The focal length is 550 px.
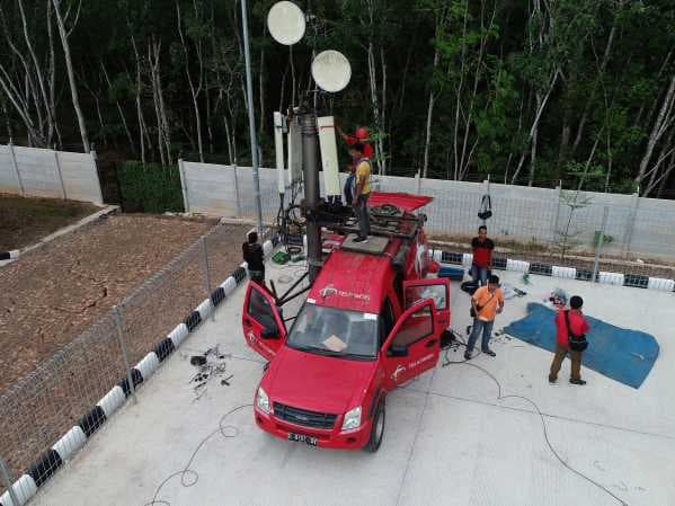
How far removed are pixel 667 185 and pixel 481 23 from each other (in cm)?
968

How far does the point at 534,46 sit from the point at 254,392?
45.5 feet

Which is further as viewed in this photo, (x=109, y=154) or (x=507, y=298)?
(x=109, y=154)

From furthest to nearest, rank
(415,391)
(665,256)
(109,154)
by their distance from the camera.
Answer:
1. (109,154)
2. (665,256)
3. (415,391)

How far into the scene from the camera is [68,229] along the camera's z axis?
17599 millimetres

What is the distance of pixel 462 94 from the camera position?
18.3 metres

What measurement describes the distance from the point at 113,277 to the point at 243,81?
1023 centimetres

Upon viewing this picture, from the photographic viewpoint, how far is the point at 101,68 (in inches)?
939

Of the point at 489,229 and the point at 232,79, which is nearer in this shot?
the point at 489,229

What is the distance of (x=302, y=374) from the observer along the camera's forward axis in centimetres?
690

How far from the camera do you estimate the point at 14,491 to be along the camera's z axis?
6.37 metres

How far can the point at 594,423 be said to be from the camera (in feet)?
25.0

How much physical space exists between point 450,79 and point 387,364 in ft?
42.2

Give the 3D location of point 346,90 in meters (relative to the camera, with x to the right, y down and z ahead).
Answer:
(0.34, -6.07, 20.50)

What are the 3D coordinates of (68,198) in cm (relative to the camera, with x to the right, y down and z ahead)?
(-968, -195, 1981)

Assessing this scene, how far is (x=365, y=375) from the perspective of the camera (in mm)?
6798

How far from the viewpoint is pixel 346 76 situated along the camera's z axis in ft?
27.7

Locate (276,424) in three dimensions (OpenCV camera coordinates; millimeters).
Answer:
(-736, 2077, 6652)

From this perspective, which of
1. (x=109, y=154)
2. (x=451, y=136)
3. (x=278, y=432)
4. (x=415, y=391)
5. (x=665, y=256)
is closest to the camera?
(x=278, y=432)

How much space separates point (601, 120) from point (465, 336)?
35.8ft

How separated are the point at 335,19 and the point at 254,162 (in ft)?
28.6

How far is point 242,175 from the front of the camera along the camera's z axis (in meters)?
16.9

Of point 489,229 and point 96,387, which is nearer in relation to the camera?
point 96,387
